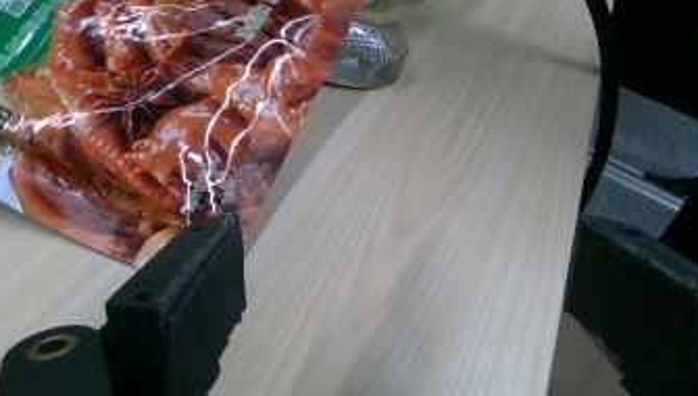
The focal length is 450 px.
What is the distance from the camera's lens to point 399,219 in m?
0.18

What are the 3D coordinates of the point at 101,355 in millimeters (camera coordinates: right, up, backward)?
(-32, -20, -59)

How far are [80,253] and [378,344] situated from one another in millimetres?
103

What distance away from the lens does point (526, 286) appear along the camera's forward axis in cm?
17.5

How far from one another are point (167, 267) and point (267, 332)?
0.258 ft

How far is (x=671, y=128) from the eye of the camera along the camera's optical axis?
139.7 cm

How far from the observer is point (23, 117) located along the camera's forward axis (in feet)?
0.53

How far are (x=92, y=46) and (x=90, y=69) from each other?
1.1 cm

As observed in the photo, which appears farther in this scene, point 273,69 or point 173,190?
point 273,69

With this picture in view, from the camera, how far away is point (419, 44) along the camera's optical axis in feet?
0.89

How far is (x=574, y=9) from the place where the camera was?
0.35 meters

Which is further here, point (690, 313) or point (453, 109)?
point (453, 109)

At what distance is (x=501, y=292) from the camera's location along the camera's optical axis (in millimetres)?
171

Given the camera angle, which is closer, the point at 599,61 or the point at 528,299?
the point at 528,299

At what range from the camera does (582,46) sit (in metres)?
0.31

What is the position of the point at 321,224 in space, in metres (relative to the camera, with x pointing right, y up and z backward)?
(-0.010, -0.010, -0.176)

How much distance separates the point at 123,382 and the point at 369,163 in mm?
148

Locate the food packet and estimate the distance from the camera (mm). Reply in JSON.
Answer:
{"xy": [165, 96], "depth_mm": 171}
